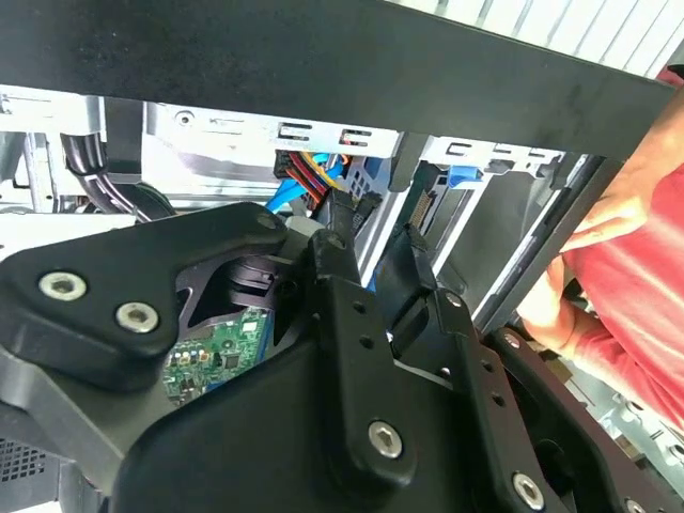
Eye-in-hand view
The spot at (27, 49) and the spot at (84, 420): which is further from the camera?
The spot at (27, 49).
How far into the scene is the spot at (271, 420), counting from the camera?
6.8cm or so.
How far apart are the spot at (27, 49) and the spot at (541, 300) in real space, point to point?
Roughly 60.2cm in a straight line.
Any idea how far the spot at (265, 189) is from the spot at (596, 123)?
Around 24.4cm, point to point.
